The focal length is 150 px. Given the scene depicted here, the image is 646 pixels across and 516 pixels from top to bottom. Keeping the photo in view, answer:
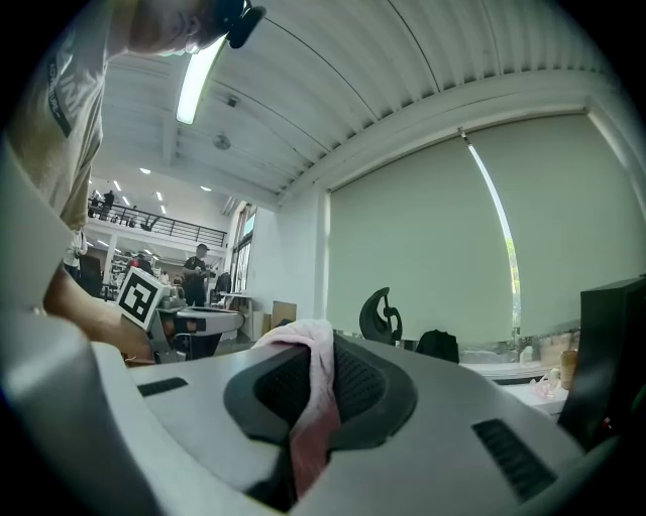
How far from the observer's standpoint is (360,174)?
176.8cm

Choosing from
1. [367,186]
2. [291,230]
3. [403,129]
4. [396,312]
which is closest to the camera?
[396,312]

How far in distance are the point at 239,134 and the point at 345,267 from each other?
2162 millimetres

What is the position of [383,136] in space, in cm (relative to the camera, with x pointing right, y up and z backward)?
(63.5, 133.4, -134.6)

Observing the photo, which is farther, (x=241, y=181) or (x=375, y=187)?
(x=241, y=181)

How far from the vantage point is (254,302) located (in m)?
2.919

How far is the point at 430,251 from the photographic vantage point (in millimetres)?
1133

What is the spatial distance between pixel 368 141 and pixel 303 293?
1.961m

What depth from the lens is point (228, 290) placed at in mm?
5016

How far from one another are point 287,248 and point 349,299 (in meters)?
1.257

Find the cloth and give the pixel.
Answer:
(313,388)

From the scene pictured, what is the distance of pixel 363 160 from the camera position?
162.2 cm

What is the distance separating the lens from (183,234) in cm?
546.1

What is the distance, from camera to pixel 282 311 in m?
2.110

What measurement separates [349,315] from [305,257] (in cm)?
90.0

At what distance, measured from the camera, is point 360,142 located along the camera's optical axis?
151.1 cm

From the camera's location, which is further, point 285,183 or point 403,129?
point 285,183

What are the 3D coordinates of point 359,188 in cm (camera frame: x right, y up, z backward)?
(43.6, 86.9, -177.9)
